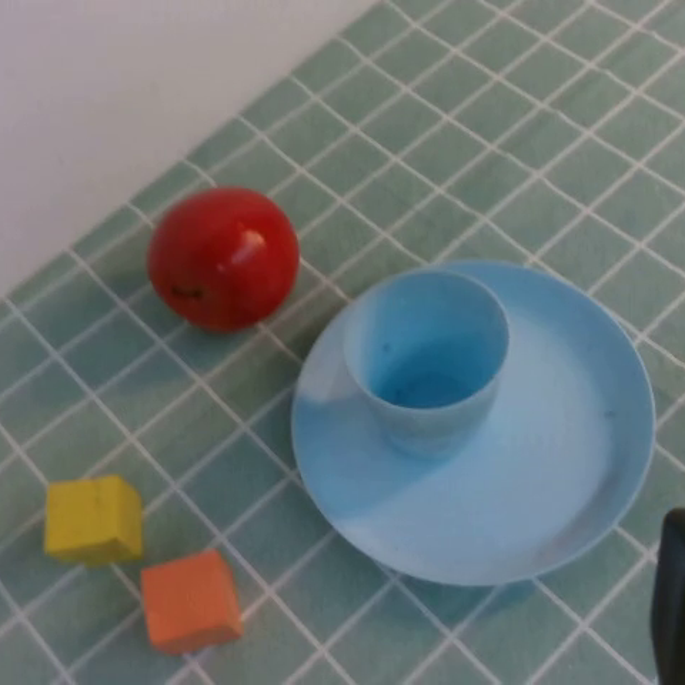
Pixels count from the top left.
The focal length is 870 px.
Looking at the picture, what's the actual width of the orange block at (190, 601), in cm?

4.2 centimetres

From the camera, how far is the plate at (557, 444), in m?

0.457 metres

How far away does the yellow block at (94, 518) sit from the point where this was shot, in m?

0.418 metres

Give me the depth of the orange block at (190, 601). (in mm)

400 millimetres

